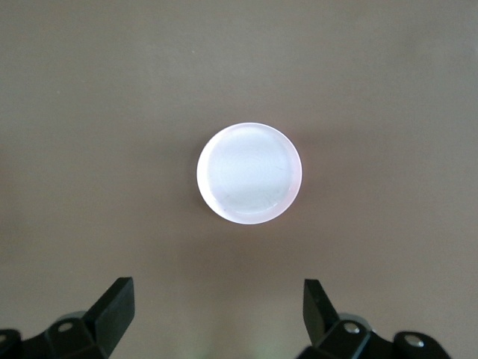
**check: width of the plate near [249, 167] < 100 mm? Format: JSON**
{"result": false}

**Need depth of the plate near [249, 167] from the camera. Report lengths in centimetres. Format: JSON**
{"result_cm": 52.5}

